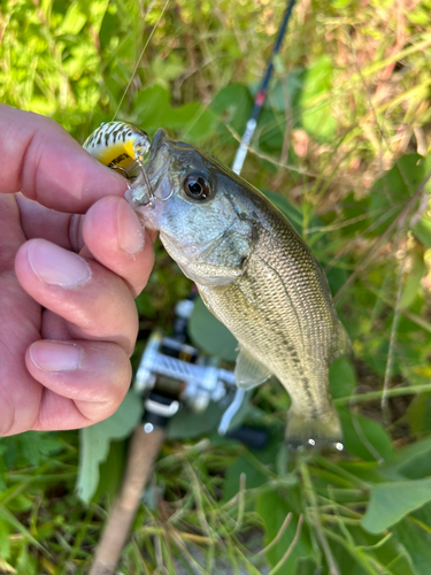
Question: If I drew a straight line from the surface at [95, 289] to the fish seen at [248, 278], how long would it be?
A) 5 cm B) 2 cm C) 9 cm D) 3 cm
Answer: A

Question: Would the fish seen at [248, 278] be more than 34 cm from the camera in this shot?
A) No B) Yes
Answer: A

Question: If I'm looking through this camera, how far away is the fishing lure seen at [121, 150]?
A) 7 cm B) 24 cm C) 13 cm
Answer: C

Question: depth check: the surface at [95, 289] vs the surface at [144, 381], which is farther
A) the surface at [144, 381] B) the surface at [95, 289]
Answer: A

Question: Say how far the fishing lure seen at [121, 150] is from the surface at [284, 269].
A) 7 cm B) 10 cm
Answer: A

Question: Estimate depth: the surface at [28, 173].
A) 8 cm B) 15 cm
Answer: B

